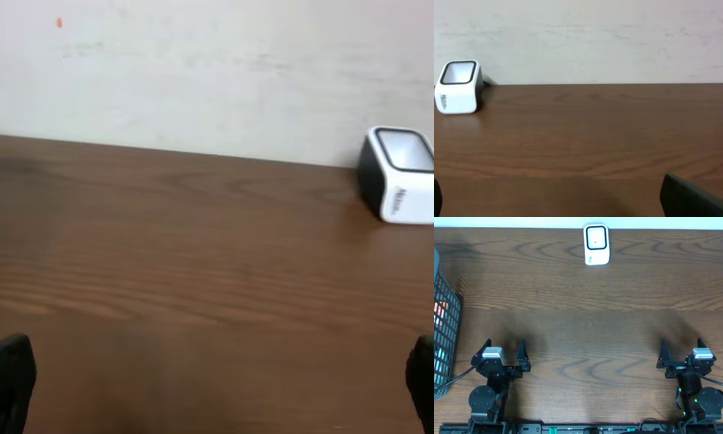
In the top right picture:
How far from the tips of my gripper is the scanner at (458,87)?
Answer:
The gap is 41.7 centimetres.
